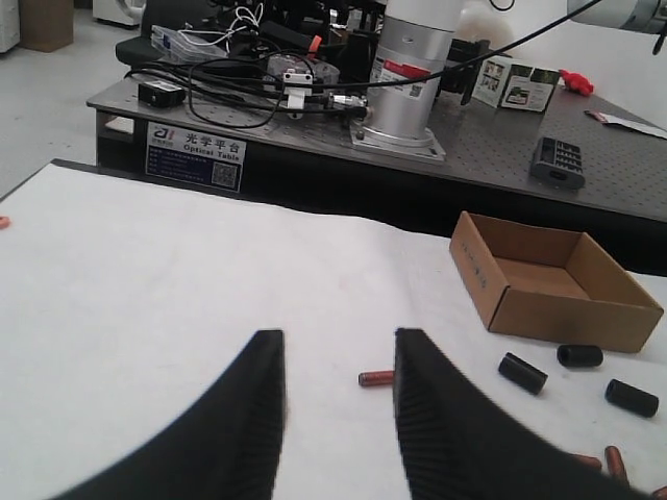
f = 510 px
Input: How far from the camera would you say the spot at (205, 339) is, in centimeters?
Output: 37.8 centimeters.
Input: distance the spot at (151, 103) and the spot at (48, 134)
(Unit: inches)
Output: 78.2 inches.
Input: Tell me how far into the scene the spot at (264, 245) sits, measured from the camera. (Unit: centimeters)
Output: 51.5 centimeters.
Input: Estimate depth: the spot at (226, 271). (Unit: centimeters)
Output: 46.1 centimeters.
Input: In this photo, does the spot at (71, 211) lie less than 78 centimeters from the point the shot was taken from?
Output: Yes.
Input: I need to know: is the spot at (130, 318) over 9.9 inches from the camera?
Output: Yes.
